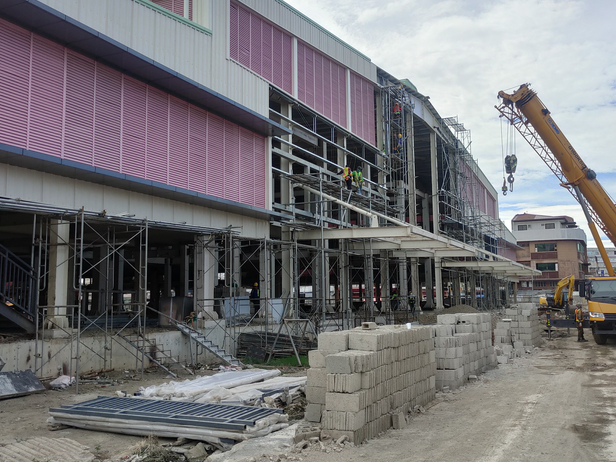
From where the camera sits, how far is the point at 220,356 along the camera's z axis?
18173 mm

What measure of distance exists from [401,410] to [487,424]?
148 centimetres

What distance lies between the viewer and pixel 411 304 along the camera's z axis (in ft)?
121

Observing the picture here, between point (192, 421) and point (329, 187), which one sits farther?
point (329, 187)

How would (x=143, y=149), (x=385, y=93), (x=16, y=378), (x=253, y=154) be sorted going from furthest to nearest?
(x=385, y=93), (x=253, y=154), (x=143, y=149), (x=16, y=378)

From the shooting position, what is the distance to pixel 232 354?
19.9 meters

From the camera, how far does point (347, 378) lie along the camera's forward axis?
861 cm

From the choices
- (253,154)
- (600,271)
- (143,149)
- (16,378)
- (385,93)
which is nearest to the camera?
(16,378)

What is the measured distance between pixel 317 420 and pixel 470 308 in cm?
2687

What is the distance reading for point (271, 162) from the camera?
24164mm

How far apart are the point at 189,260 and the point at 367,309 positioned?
9.67 m

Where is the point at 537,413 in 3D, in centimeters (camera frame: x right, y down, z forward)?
(432, 343, 1089)

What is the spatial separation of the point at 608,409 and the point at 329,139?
22.0 metres

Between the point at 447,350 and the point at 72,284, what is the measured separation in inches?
582

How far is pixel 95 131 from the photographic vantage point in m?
16.6

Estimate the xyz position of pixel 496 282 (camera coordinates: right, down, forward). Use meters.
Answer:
(21.45, 5.83, 65.29)

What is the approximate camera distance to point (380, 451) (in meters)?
8.35

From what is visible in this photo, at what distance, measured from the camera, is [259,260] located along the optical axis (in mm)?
26022

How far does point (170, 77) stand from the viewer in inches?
723

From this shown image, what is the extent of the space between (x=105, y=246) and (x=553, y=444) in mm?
17065

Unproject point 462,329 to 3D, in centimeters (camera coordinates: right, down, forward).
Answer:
(417, 266, 1556)

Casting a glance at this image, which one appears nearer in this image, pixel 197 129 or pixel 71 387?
pixel 71 387
